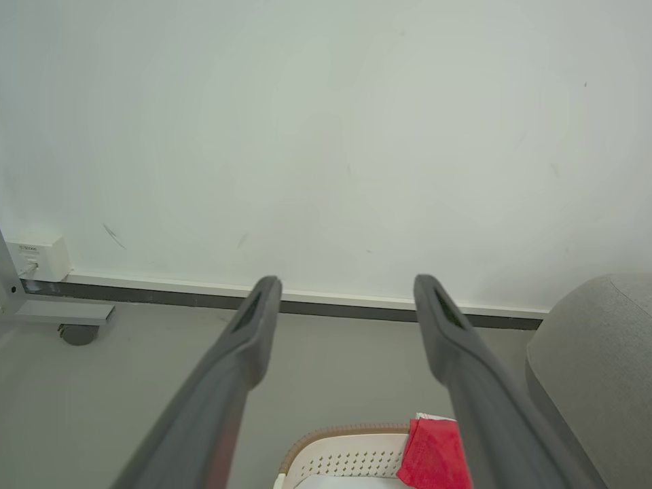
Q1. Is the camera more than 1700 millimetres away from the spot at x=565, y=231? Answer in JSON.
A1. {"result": false}

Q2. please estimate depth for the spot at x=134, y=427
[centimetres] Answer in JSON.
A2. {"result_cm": 53.7}

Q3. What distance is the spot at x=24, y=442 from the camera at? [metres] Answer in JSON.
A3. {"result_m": 0.490}

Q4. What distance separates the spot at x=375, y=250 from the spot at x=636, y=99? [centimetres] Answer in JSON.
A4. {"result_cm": 58.7}

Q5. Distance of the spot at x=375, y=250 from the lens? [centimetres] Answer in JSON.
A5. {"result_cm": 74.8}

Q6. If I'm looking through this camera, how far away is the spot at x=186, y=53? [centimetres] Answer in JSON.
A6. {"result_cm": 55.5}

